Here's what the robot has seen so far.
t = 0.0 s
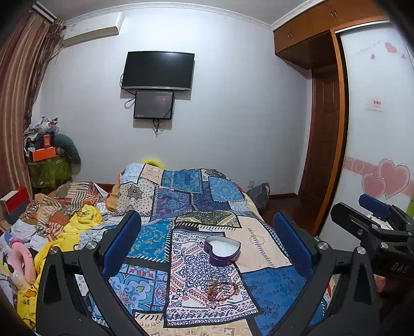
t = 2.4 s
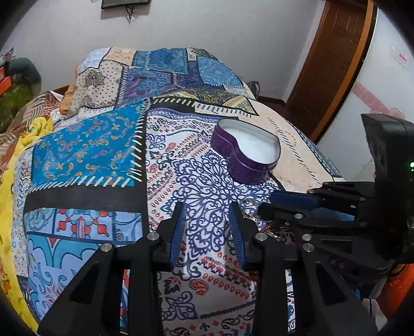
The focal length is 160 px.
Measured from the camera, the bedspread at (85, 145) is 0.18 m away.
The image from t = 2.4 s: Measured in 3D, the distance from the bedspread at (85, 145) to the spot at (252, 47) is 1.76 m.
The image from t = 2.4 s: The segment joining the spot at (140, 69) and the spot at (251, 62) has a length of 1.43 m.
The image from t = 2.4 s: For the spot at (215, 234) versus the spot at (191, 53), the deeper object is the spot at (191, 53).
